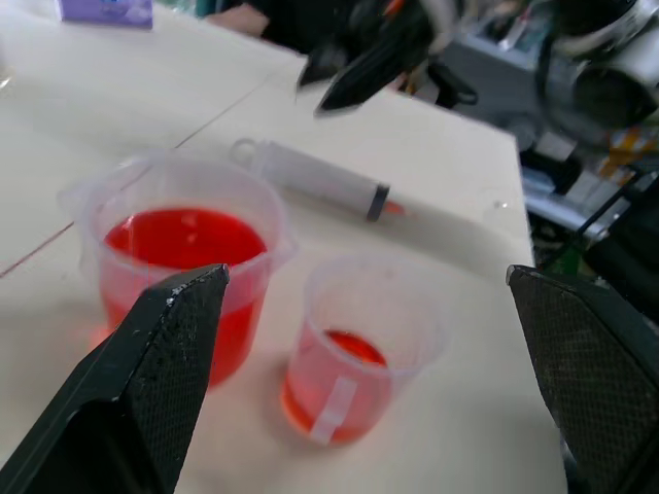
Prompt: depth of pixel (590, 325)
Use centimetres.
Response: 6.8

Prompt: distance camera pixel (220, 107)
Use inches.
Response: 18.0

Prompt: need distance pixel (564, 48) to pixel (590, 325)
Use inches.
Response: 12.5

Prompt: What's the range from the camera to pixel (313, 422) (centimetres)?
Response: 20.6

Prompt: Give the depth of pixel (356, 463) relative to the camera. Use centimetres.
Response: 21.6

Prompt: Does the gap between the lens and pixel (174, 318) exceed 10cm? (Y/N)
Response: N

